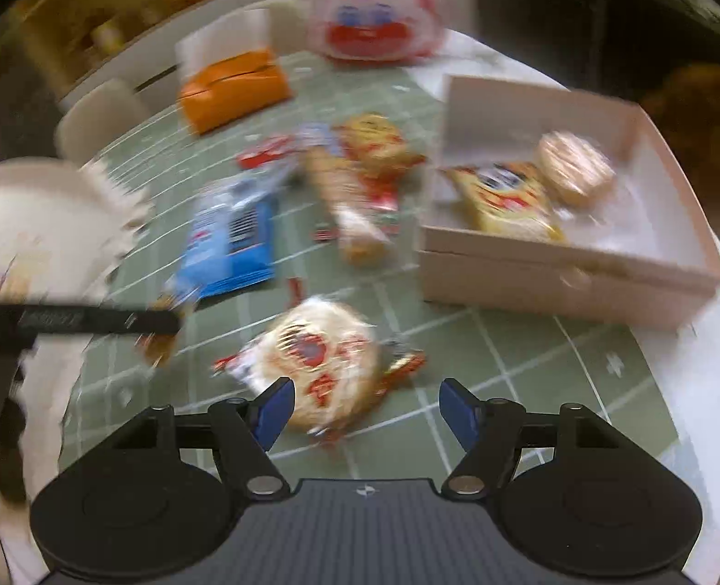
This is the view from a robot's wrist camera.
d_depth(pixel column 291, row 28, pixel column 465, row 59) = 0.338 metres
pixel column 367, row 104 vs pixel column 121, row 316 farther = Pixel column 367, row 104
pixel column 508, row 203 depth estimate = 0.215 metres
pixel column 181, row 244 distance from viewpoint = 0.306 metres
3D distance between pixel column 465, row 59 and pixel column 293, row 95 = 0.256 metres
camera-to-pixel column 293, row 95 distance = 0.425 metres
est. distance pixel column 181, row 244 to pixel column 508, row 203 = 0.293 metres
